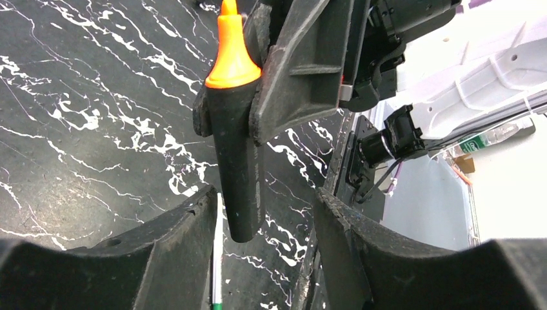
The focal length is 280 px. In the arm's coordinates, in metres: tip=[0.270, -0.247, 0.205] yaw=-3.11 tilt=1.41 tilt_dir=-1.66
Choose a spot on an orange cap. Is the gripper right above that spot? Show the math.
Orange cap: pixel (236, 71)
Where the gripper would land: (155, 244)
Offset right in the picture ≈ -0.049 m (measured in the arm's xy plane; from this camera angle, the point appears right of the landing spot)
Offset up in the picture ≈ 0.015 m
Picture right, in the arm's axes = (cos(yaw), sin(yaw)) = (cos(-3.11), sin(-3.11)) = (-1.000, -0.032)
Picture up, in the arm's axes = (-sin(yaw), cos(yaw)) = (0.032, -1.000)
Move = offset right · picture right + offset up · picture up = -0.049 · (-1.000, -0.032) + 0.015 · (0.032, -1.000) = (0.049, -0.013) m
Target = tip + move = (0.270, -0.247) + (0.049, -0.013) = (0.319, -0.260) m
Length of the move = √(0.049² + (-0.013)²) = 0.051 m
Lined up (within 0.02 m)? 0.051 ≥ 0.02, so no
